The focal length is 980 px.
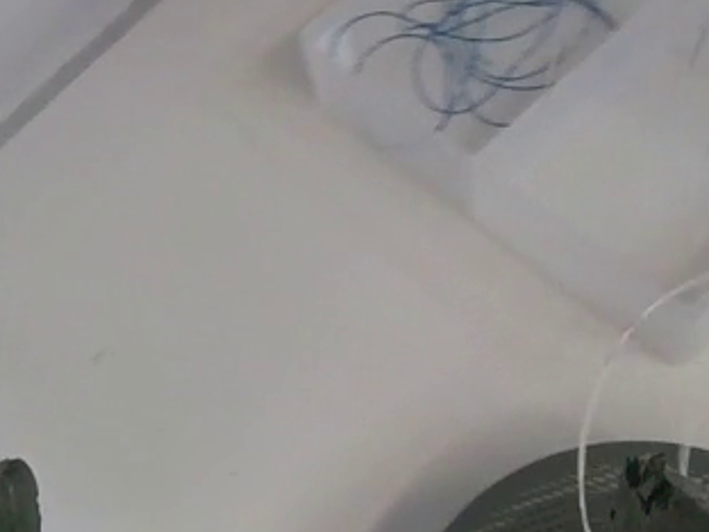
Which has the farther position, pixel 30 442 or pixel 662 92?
pixel 662 92

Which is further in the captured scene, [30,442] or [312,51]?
[312,51]

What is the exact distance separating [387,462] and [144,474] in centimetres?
13.1

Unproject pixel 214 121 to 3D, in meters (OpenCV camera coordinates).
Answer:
(-0.090, -0.092, 0.641)

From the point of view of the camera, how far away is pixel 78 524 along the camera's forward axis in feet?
1.64

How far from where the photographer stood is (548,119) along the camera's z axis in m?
0.56

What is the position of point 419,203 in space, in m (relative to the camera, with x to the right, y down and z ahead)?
(0.038, -0.035, 0.580)

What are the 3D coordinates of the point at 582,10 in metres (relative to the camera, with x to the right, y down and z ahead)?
(0.144, -0.160, 0.639)

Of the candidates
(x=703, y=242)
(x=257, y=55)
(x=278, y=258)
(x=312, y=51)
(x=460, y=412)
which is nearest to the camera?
(x=460, y=412)

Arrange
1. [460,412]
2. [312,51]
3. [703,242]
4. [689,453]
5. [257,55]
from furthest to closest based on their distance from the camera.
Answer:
[257,55] → [312,51] → [703,242] → [460,412] → [689,453]

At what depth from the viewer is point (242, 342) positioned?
547 mm

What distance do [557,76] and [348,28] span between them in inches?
5.38

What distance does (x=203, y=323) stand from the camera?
557mm

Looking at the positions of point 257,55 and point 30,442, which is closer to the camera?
point 30,442

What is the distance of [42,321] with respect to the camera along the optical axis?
0.58m

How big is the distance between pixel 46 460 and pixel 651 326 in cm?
33.3

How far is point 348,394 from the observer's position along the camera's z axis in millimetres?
518

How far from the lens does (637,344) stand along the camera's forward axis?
50.8cm

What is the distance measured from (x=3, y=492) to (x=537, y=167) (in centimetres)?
48.2

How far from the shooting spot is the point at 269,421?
1.695ft

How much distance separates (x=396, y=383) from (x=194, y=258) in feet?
0.49

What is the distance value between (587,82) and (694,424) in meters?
0.21

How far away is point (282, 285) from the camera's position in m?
0.56
